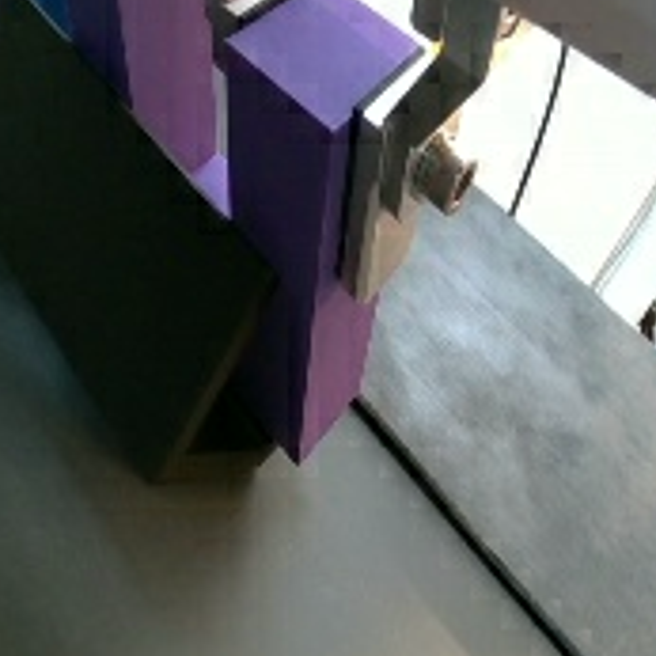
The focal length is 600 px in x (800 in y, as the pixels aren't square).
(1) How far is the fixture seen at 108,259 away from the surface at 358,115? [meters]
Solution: 0.075 meters
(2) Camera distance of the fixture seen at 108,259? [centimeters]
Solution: 15.0 centimeters
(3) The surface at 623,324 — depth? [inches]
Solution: 17.3 inches
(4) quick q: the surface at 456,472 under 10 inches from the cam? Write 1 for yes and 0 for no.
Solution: 0
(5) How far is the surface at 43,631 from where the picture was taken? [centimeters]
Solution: 8.8 centimeters
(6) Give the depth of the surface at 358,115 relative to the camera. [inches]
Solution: 4.5 inches
